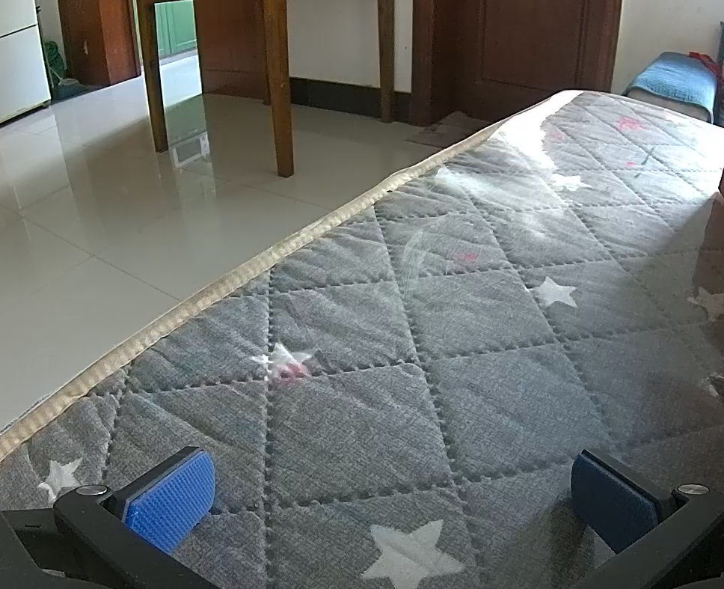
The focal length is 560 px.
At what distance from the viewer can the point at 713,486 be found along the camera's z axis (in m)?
0.163

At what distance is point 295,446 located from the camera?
0.193 metres

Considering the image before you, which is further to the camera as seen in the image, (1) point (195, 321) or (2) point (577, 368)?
(1) point (195, 321)

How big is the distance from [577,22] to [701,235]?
218.7cm

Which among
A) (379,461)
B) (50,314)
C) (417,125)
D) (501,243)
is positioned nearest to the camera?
(379,461)

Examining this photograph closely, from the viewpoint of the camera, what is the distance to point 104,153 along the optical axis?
255.9cm

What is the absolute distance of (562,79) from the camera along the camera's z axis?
2248mm

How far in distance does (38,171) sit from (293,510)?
2.901 m

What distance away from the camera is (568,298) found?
0.261 metres

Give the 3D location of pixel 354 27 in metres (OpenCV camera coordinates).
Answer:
(-0.051, -1.276, 2.466)

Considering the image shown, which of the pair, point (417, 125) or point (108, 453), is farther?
point (417, 125)

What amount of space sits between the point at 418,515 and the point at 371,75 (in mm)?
2628

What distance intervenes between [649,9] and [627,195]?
1866mm

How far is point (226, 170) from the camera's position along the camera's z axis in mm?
2233

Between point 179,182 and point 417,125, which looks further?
point 417,125

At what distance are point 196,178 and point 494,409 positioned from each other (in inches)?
85.61

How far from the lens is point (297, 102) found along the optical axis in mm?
2900

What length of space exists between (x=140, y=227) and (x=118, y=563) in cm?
197.8

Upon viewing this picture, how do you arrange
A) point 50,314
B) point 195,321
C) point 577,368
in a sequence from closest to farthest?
point 577,368 → point 195,321 → point 50,314

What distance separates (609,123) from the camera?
506mm

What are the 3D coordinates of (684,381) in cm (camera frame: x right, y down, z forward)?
(13.8, 3.6, 21.0)

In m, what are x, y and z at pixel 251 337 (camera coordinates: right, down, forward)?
(-0.049, 0.019, 0.244)

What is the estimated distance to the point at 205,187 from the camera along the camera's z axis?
2116 millimetres
